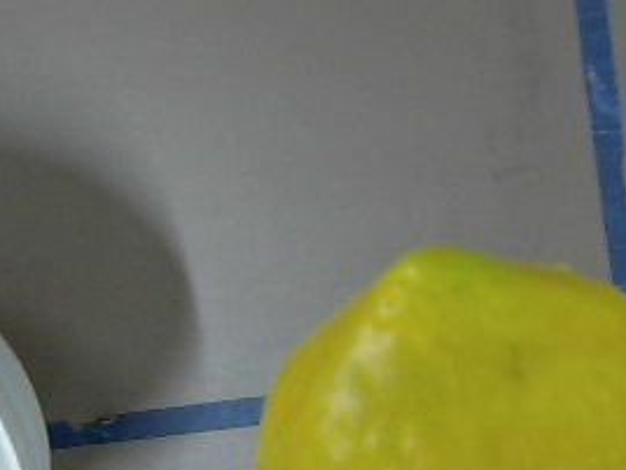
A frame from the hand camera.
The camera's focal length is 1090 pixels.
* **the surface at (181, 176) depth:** 35.1 centimetres
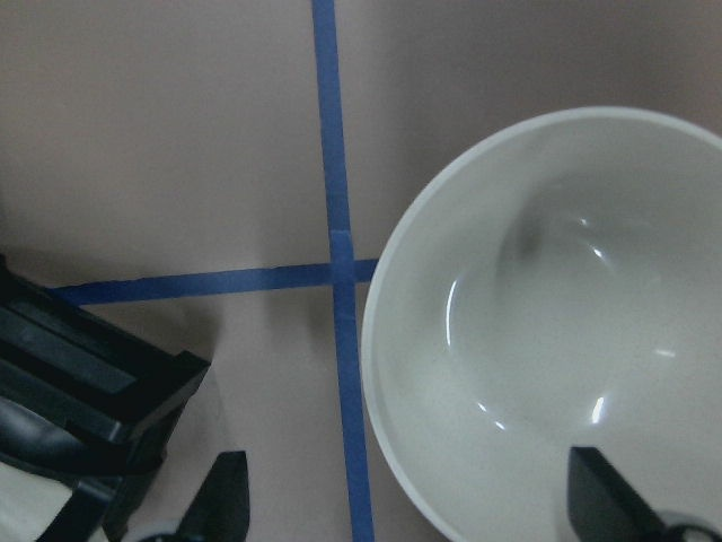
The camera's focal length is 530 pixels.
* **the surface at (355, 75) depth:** 22.9 centimetres
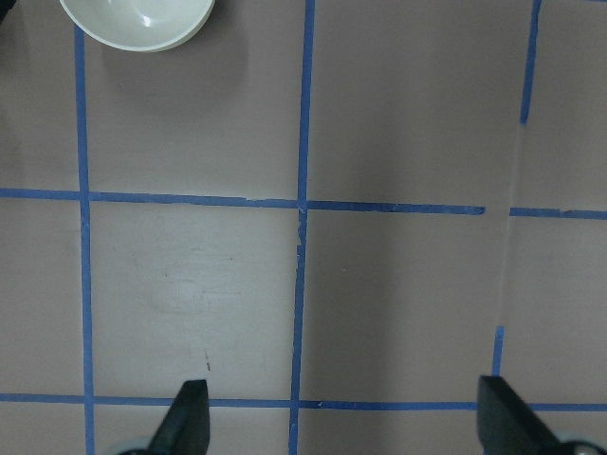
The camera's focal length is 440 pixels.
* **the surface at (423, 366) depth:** 53.7 centimetres
